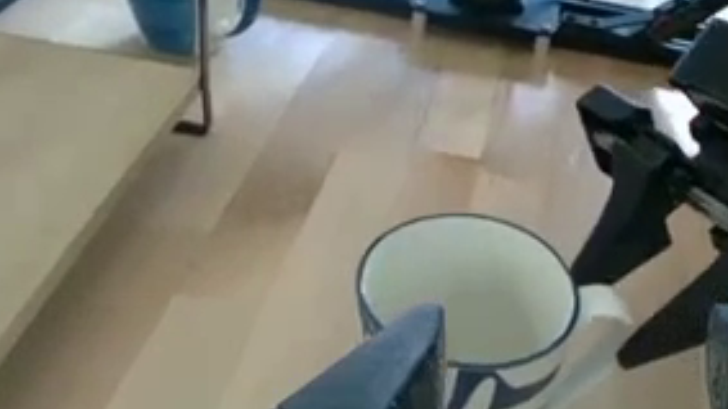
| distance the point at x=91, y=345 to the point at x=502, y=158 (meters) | 0.290 |
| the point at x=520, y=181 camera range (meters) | 0.556 |
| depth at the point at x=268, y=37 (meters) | 0.688 |
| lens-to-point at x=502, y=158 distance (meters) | 0.577 |
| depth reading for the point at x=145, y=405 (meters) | 0.402 |
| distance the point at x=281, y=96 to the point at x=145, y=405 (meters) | 0.279 |
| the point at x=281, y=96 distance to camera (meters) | 0.619 |
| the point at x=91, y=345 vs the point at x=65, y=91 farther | point at x=65, y=91 |
